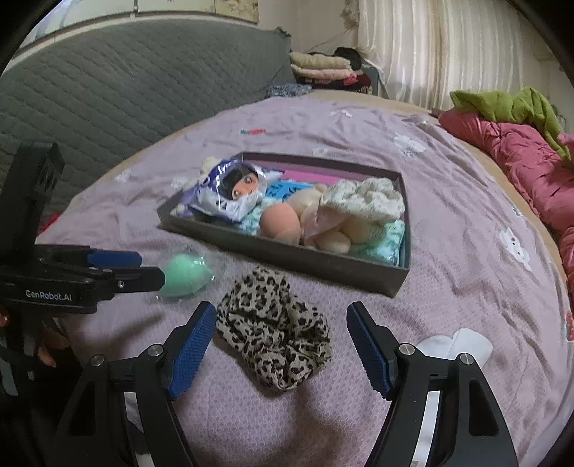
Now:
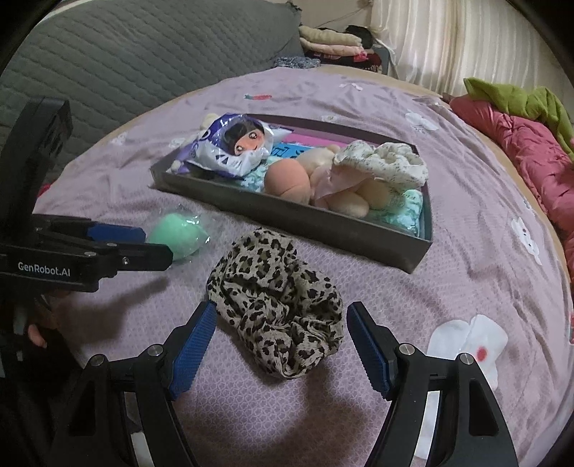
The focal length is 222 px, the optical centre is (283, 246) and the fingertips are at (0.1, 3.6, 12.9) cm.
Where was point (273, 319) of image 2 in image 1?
[271, 344]
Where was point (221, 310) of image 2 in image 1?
[227, 338]
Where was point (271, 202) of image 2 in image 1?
[266, 243]
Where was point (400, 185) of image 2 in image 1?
[377, 222]
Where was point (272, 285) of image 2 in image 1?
[269, 316]
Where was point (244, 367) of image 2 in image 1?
[248, 384]
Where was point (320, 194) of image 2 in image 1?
[308, 234]
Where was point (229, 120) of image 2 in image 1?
[226, 166]
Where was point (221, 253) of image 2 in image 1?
[225, 289]
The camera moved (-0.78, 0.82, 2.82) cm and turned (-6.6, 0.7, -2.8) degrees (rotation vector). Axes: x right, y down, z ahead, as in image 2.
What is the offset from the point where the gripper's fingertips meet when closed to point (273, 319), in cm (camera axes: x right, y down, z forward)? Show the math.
Match in image 1: (271, 344)
Lens distortion: small
With the camera's turn undone = (271, 344) rotated by (6.6, -0.7, 2.8) degrees = (265, 314)
Parallax in x = 265 - 273 = -8 px, too small to triangulate
Depth ≈ 12.7 cm
Right of the camera ≈ -0.6 cm
Down from the camera ≈ 4.4 cm
From the fingertips = (right, down, depth) - fingertips = (-0.6, 4.4, 12.7) - (0.1, 3.6, 12.9) = (-0.7, 0.8, -0.2) cm
Would closing now pinch that exact spot? yes
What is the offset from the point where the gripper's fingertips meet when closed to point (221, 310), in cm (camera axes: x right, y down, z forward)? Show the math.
Match in image 1: (227, 338)
Lens distortion: small
With the camera's turn undone = (227, 338) rotated by (6.6, -0.7, 2.8) degrees = (223, 307)
Parallax in y = 307 - 310 = -3 px, too small to triangulate
Depth ≈ 13.3 cm
Right of the camera ≈ -3.9 cm
Down from the camera ≈ 4.1 cm
From the fingertips = (right, down, depth) - fingertips = (-3.9, 4.1, 13.3) - (0.1, 3.6, 12.9) = (-4.0, 0.5, 0.4) cm
Would closing now pinch that exact spot? maybe
